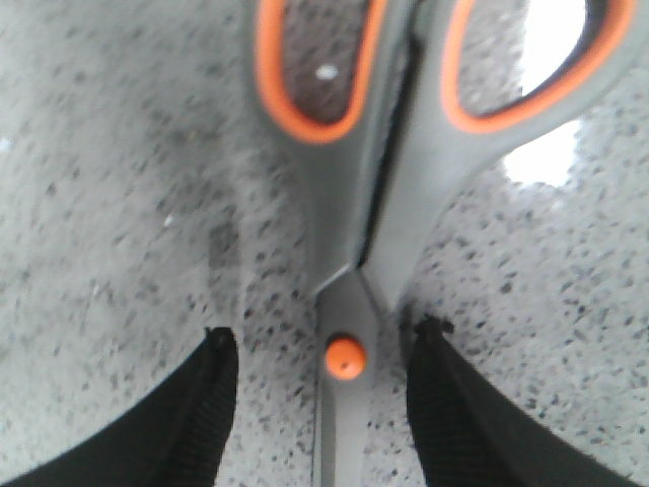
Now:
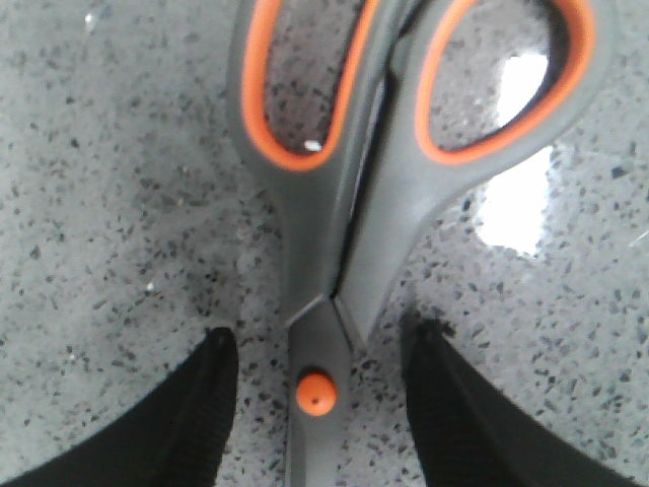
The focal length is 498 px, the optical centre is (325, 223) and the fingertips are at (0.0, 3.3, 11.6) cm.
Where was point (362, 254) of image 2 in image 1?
[389, 225]
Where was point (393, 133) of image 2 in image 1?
[419, 100]
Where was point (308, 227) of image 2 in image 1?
[332, 196]
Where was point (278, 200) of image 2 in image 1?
[298, 169]
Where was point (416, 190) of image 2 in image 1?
[443, 160]
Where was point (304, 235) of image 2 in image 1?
[327, 207]
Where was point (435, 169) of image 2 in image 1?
[464, 138]
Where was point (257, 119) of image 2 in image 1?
[274, 85]
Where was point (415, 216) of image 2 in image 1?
[442, 187]
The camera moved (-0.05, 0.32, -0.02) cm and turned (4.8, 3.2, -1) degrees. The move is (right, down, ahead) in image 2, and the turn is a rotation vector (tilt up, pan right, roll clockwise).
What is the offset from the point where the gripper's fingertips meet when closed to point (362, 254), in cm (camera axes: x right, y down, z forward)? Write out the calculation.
In image 1: (389, 225)
Lens distortion: small
With the camera's turn undone = (389, 225) rotated by (-4.8, -3.2, 1) degrees = (361, 268)
Shift in y = 268 - 254 = 14 px
Pixels from centre = 268 - 223 = 45 px
Depth = (focal length · move down - pixels from centre · move ahead) / shift = (498 · 0.32 - 45 · (-0.02)) / 14 = (159.36 - (-0.9)) / 14 = 160.26 / 14 = 11.4 cm
Right of the camera = (x - centre x) · depth / focal length = (362 - 325) · 11.4 / 498 = 0.8 cm
Down from the camera = (y - centre y) · depth / focal length = (254 - 223) · 11.4 / 498 = 0.7 cm
From the fingertips = (right, down, depth) - fingertips = (0.8, 0.7, 11.4) - (0.0, 3.3, 11.6) = (0.8, -2.6, -0.2) cm
Between the fingers? no
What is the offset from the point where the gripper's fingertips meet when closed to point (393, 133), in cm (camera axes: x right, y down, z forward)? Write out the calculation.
In image 1: (419, 100)
Lens distortion: small
With the camera's turn undone = (419, 100) rotated by (-4.8, -3.2, 1) degrees = (391, 146)
Shift in y = 146 - 133 = 13 px
Pixels from centre = 146 - 223 = -77 px
Depth = (focal length · move down - pixels from centre · move ahead) / shift = (498 · 0.32 - (-77) · (-0.02)) / 13 = (159.36 - 1.54) / 13 = 157.82 / 13 = 12.1 cm
Right of the camera = (x - centre x) · depth / focal length = (393 - 325) · 12.1 / 498 = 1.7 cm
Down from the camera = (y - centre y) · depth / focal length = (133 - 223) · 12.1 / 498 = -2.2 cm
From the fingertips = (right, down, depth) - fingertips = (1.7, -2.2, 12.1) - (0.0, 3.3, 11.6) = (1.7, -5.5, 0.5) cm
Between the fingers? no
